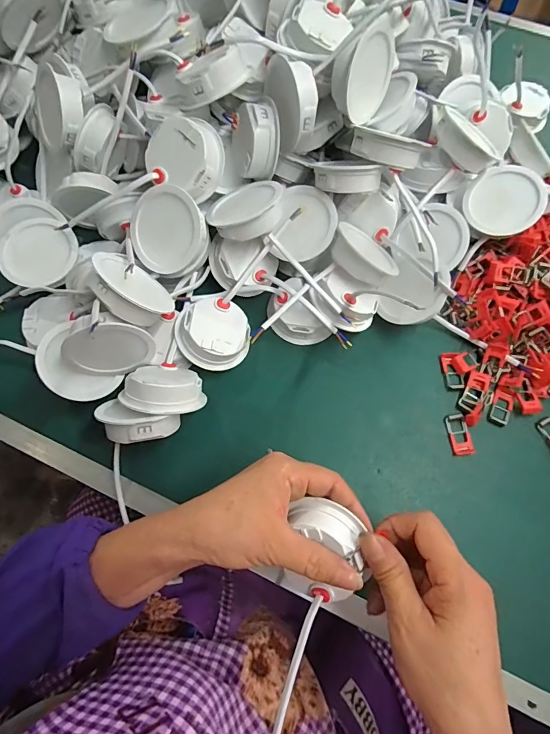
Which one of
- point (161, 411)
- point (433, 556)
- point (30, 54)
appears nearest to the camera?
point (433, 556)

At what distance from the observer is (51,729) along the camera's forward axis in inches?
8.66

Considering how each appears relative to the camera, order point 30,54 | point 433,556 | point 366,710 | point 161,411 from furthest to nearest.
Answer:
point 30,54
point 366,710
point 161,411
point 433,556

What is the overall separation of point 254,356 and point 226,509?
0.582 feet

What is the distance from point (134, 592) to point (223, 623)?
0.150 metres

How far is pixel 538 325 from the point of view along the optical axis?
386 mm

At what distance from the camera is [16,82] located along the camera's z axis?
15.99 inches

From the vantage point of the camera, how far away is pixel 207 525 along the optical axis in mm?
246

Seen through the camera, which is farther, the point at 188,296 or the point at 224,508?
the point at 188,296

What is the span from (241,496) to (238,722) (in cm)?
15.8

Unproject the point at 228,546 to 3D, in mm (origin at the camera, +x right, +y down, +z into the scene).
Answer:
(-29, 110, 243)

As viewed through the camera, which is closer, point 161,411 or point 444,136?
point 161,411

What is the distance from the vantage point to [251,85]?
1.294 ft

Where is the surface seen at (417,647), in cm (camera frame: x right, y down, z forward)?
(7.7, 15.2, 21.7)

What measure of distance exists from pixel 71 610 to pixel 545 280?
1.570ft

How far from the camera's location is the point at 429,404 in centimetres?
38.0

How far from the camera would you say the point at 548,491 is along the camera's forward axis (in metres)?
0.354

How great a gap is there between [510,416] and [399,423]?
0.103 m

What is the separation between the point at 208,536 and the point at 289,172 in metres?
0.339

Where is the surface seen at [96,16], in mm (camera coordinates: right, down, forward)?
(-174, -341, 389)

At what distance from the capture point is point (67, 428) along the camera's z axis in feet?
1.203

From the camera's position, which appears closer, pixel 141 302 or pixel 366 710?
pixel 141 302

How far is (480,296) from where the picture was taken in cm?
39.7
